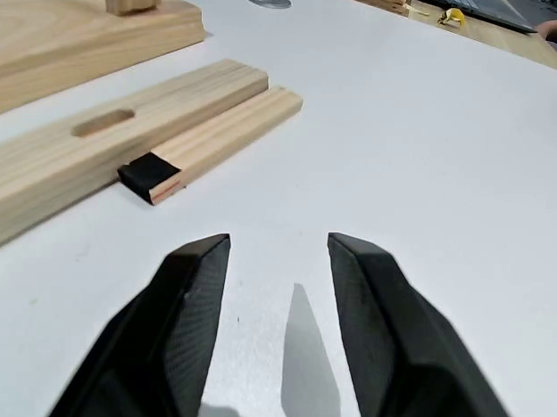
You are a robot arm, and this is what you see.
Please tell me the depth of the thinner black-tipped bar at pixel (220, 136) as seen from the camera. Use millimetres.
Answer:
171 mm or so.
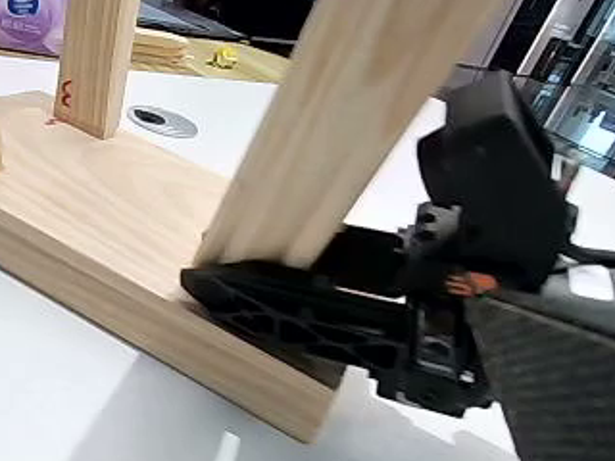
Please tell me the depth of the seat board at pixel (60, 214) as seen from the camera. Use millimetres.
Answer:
234 mm or so.
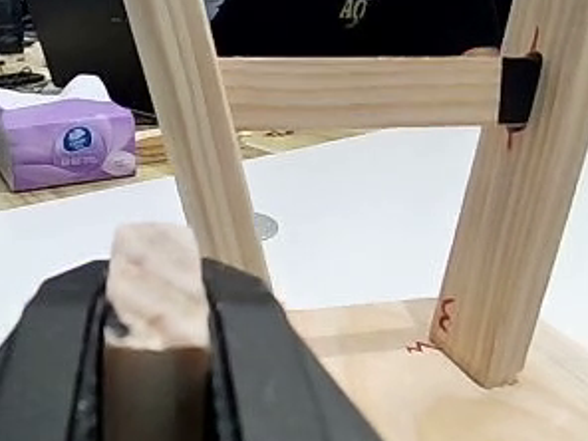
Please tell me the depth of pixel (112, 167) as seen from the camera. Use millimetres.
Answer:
548 mm or so.
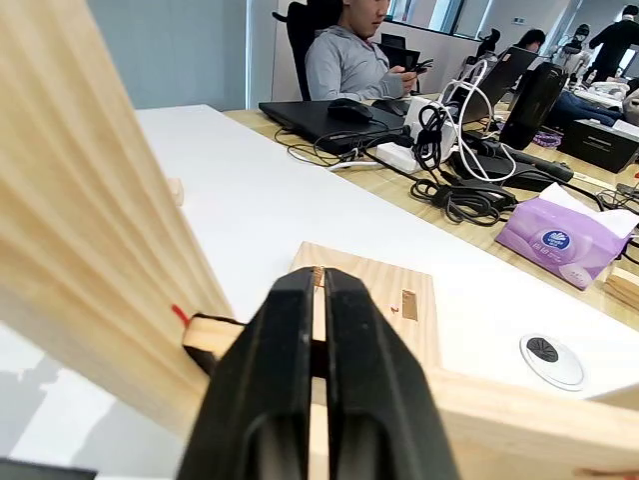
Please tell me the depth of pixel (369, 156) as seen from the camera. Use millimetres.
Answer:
577 mm or so.
